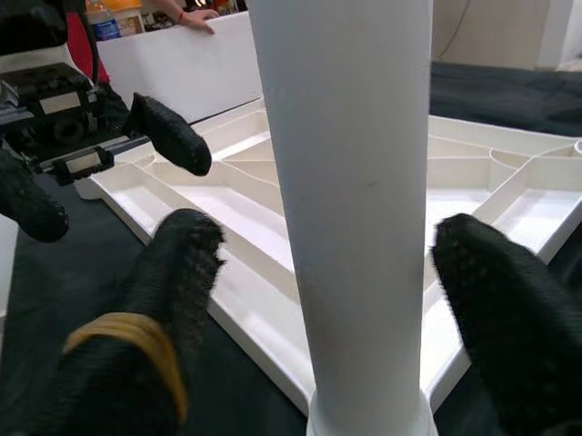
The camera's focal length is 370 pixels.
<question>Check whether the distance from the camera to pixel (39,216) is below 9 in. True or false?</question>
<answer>true</answer>
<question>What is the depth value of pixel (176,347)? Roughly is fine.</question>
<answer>Somewhere near 6 cm.</answer>
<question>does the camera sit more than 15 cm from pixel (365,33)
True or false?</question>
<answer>false</answer>
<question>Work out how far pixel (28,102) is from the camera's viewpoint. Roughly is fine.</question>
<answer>Depth: 20 cm.</answer>
